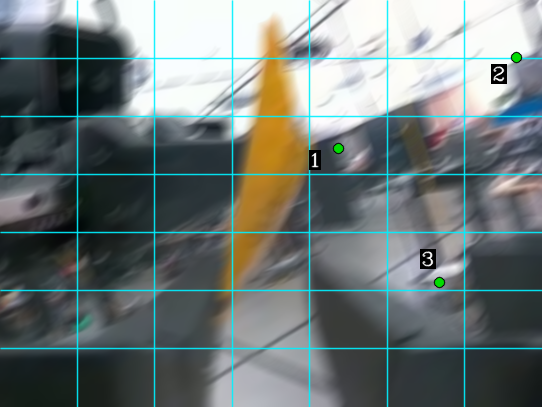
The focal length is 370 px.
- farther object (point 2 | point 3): Point 2.
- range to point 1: 542 cm.
